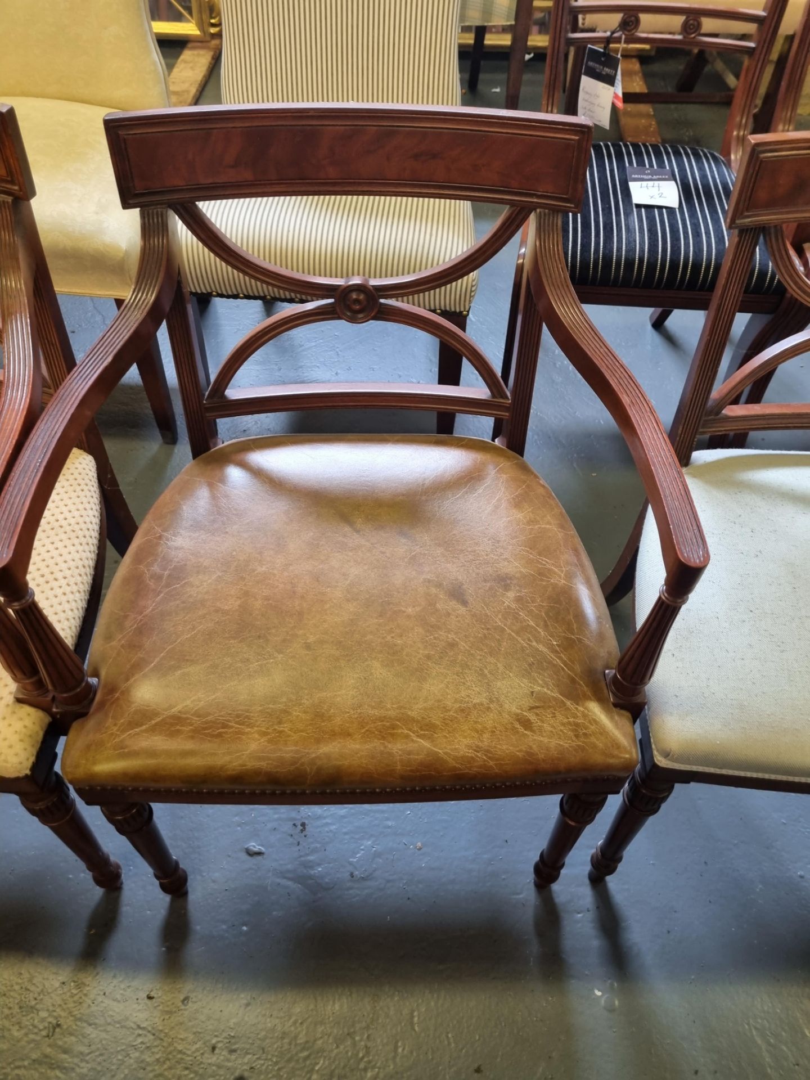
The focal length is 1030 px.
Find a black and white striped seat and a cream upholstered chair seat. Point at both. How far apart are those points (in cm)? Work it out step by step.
Black and white striped seat: pixel (656, 229), depth ≈ 156.7 cm
Cream upholstered chair seat: pixel (336, 241), depth ≈ 153.8 cm
Difference across the image ≈ 48.6 cm
Depth difference = 156.7 − 153.8 = 2.9 cm
Straight-line distance = √(difference across the image² + depth difference²) = √(48.6² + 2.9²) = 48.7 cm
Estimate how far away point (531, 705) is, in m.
1.040
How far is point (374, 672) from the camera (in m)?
1.052
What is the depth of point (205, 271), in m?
1.547
